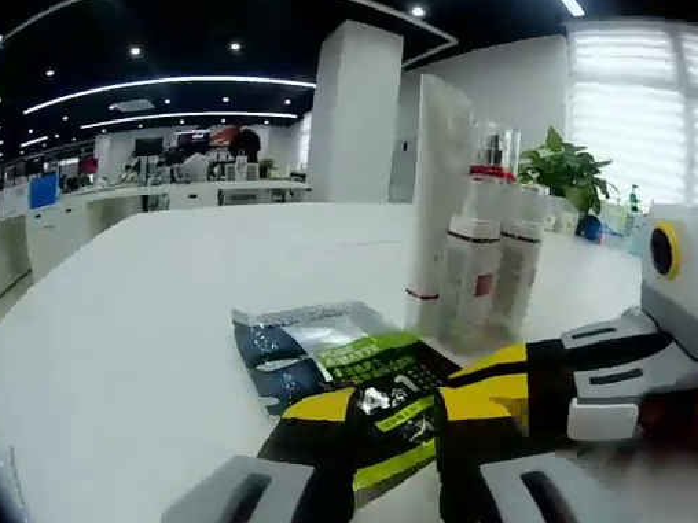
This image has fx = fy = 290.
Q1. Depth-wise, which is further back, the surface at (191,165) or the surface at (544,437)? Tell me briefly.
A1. Looks like the surface at (191,165).

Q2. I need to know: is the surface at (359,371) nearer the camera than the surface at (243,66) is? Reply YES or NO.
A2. YES.

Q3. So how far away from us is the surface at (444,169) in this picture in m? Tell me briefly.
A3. 0.17 m from the camera.

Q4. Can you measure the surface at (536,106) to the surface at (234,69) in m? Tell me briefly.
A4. approx 4.26 m

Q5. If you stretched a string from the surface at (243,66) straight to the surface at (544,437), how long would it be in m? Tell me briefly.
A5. My estimate is 4.97 m.

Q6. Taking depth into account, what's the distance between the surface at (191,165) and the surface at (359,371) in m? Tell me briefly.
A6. Somewhere around 3.03 m.

